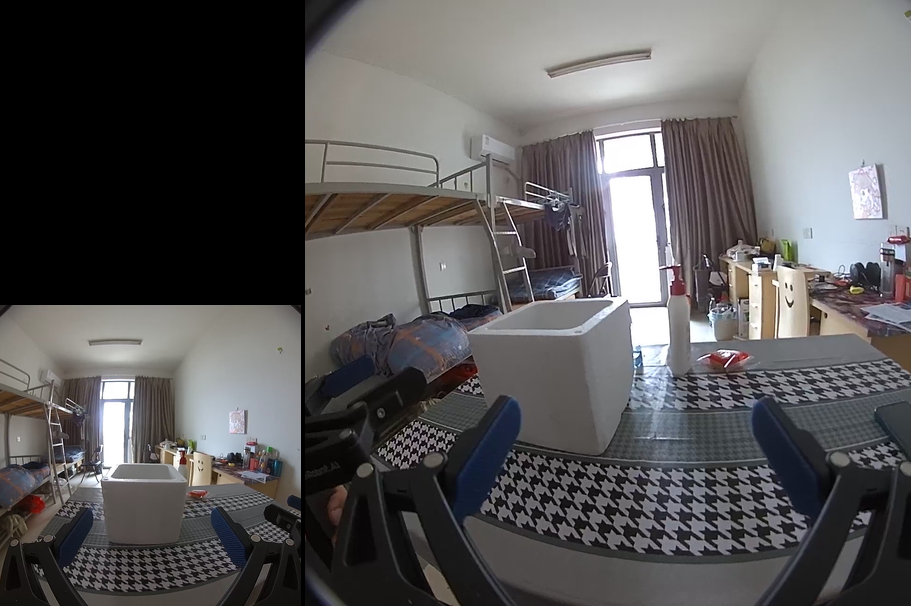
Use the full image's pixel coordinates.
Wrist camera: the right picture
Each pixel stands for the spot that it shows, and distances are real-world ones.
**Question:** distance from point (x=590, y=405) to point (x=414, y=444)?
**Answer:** Around 12.5 inches

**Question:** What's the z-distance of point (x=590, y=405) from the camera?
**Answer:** Around 11.6 inches

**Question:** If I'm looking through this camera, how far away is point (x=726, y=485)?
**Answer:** Around 9.1 inches

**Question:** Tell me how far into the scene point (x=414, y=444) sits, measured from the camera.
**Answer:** Around 13.2 inches

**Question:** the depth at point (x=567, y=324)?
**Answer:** Around 18.0 inches

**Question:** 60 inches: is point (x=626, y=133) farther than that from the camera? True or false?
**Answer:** True

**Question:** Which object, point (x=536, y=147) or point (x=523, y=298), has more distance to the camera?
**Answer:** Point (x=536, y=147)

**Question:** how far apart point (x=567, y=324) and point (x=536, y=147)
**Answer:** Around 172.4 inches

